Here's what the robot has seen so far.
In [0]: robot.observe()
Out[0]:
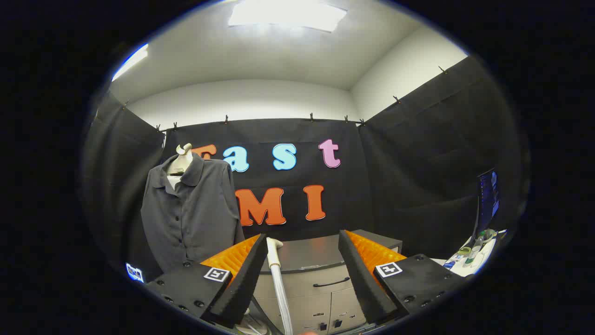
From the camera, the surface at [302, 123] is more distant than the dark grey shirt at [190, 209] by 1065 mm.
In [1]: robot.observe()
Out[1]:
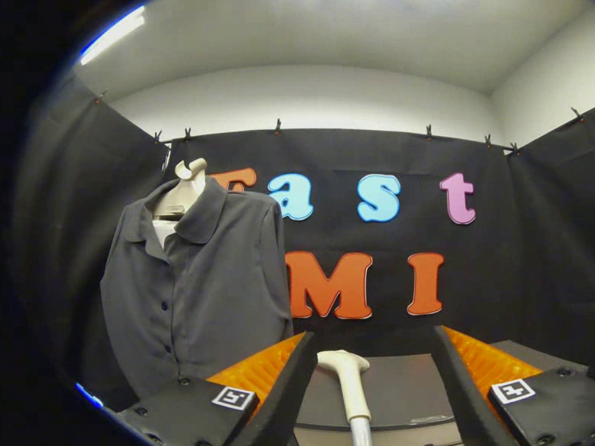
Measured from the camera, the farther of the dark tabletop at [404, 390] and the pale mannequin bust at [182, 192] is the pale mannequin bust.
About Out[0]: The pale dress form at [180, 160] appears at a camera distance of 493 mm.
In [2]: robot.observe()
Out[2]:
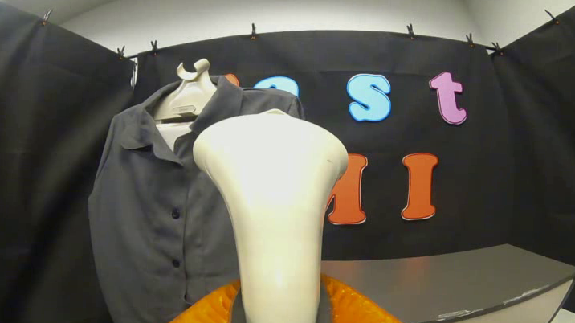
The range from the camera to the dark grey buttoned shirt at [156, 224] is 422 mm.
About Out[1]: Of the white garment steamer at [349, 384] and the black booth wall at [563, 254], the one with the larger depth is the black booth wall.
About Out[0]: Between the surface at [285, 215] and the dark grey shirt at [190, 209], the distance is 834 mm.
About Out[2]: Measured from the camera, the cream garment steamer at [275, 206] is 122 mm away.
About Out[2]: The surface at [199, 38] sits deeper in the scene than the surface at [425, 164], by 360 mm.
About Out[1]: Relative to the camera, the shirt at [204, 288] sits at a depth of 408 mm.
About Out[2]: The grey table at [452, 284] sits 394 mm from the camera.
